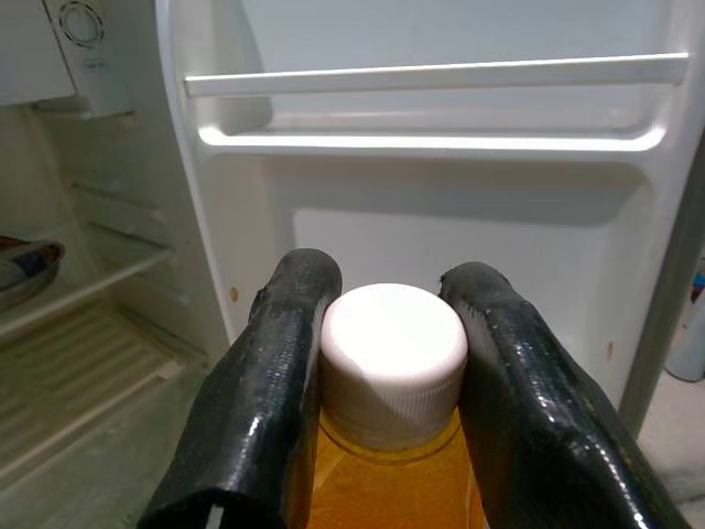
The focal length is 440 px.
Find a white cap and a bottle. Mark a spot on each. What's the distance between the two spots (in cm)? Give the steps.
White cap: pixel (392, 341), depth ≈ 7.6 cm
Bottle: pixel (392, 462), depth ≈ 7.9 cm
Gap in the image plane ≈ 2.2 cm
Depth gap = 7.9 − 7.6 = 0.3 cm
Total distance = √(gap in the image plane² + depth gap²) = √(2.2² + 0.3²) = 2.2 cm
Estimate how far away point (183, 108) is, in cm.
31.6
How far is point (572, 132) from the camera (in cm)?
25.8
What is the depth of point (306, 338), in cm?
6.7
